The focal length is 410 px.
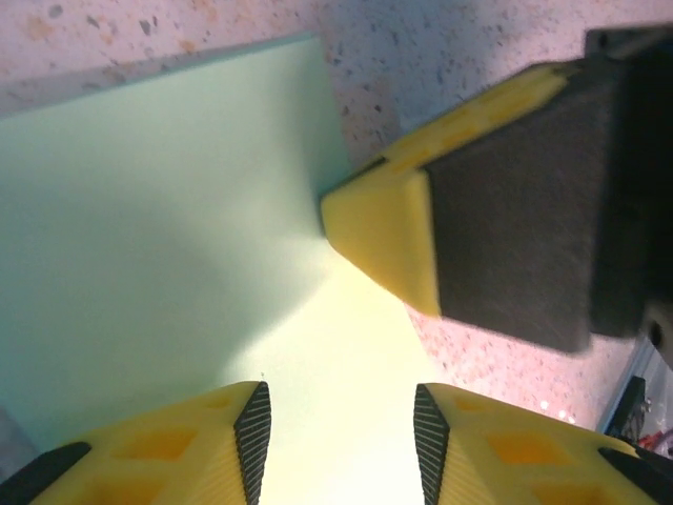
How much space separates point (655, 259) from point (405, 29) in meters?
0.10

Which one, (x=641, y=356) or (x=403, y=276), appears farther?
(x=641, y=356)

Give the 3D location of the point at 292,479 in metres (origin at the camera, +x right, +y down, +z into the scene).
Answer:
(-0.013, 0.067, 0.120)

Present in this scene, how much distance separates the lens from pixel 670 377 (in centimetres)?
54.3

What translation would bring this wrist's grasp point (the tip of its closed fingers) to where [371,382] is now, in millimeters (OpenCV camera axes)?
(11, 10, 46)

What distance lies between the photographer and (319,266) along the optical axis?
11.7cm

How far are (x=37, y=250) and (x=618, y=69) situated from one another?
0.347 ft

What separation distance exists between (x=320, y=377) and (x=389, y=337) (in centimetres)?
3.2

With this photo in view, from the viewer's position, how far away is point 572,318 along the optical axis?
8.6 centimetres

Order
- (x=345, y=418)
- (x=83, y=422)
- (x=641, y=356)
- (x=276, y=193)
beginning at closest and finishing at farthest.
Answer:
(x=83, y=422), (x=276, y=193), (x=345, y=418), (x=641, y=356)

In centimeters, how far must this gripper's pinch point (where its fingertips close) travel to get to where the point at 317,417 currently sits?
3.6

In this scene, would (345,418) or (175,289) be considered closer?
(175,289)

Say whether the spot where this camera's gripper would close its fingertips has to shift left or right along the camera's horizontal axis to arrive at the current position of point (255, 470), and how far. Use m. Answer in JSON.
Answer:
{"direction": "left", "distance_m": 0.017}

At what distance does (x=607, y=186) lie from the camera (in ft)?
0.24

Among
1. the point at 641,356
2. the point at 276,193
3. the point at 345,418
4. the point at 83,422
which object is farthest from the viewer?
the point at 641,356

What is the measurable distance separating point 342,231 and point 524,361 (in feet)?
0.55

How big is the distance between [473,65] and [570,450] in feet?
0.46

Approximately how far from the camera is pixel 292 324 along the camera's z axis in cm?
11.3

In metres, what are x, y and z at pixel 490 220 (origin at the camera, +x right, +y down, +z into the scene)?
(0.030, -0.006, 0.081)

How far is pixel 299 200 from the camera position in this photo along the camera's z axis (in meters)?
0.11

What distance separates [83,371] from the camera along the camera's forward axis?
8.0cm

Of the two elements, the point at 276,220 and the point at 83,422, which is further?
the point at 276,220

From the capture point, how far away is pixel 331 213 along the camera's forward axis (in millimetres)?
109

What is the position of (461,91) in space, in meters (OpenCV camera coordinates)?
(0.047, -0.061, 0.153)

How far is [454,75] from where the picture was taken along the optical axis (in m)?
0.15

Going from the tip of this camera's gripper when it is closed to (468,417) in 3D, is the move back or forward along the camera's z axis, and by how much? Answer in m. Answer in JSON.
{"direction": "back", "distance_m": 0.022}
